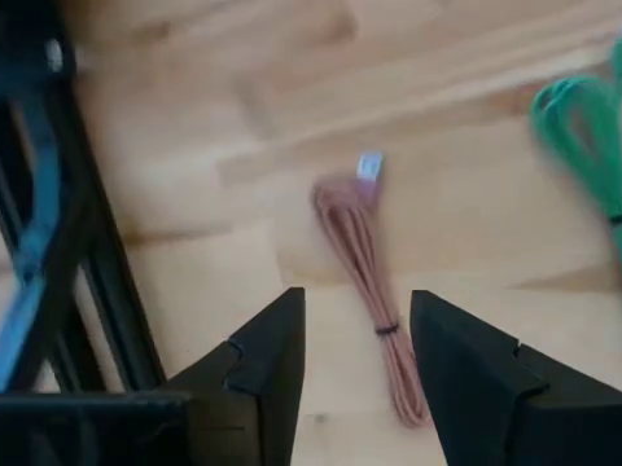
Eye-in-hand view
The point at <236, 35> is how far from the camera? 23.3 cm
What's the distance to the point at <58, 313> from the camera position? 21.8 cm
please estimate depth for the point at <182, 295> 28.3 cm
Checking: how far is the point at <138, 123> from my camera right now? 25.9 cm
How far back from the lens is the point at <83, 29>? 25.1 cm
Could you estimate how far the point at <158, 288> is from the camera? 28.5 cm
